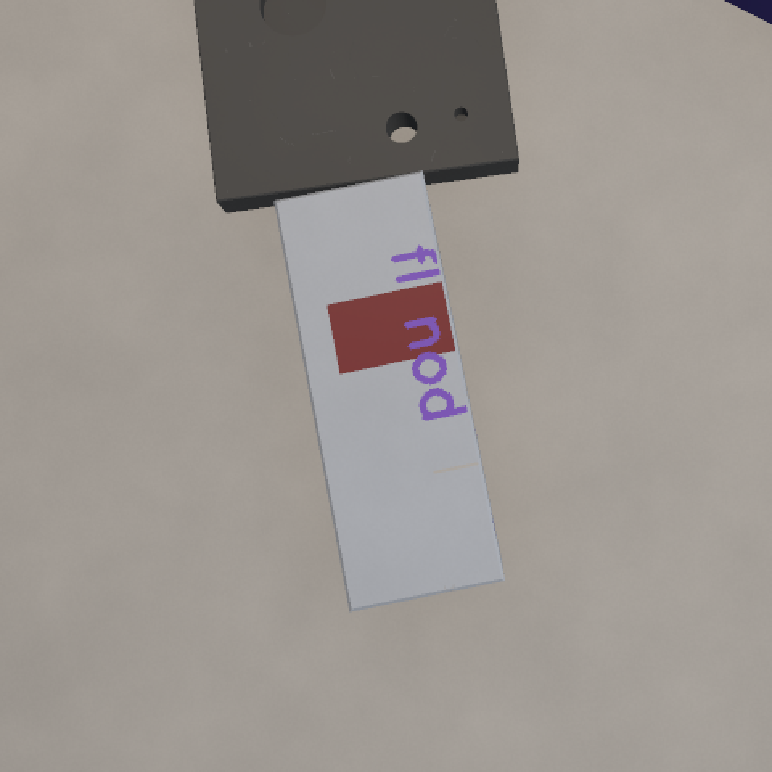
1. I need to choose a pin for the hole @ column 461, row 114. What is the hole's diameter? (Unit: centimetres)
0.5
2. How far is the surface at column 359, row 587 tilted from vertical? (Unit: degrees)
90
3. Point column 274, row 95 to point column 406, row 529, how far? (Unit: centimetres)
15.1
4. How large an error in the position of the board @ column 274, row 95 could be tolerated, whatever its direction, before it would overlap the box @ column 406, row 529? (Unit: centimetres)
1.4
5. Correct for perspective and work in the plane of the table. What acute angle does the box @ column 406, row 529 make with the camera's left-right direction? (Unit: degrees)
79
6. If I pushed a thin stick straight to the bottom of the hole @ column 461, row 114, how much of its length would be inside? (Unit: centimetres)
0.6
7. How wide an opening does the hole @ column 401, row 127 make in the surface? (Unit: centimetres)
1.0
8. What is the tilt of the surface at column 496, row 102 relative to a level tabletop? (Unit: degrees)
0
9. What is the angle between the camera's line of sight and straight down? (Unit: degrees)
9
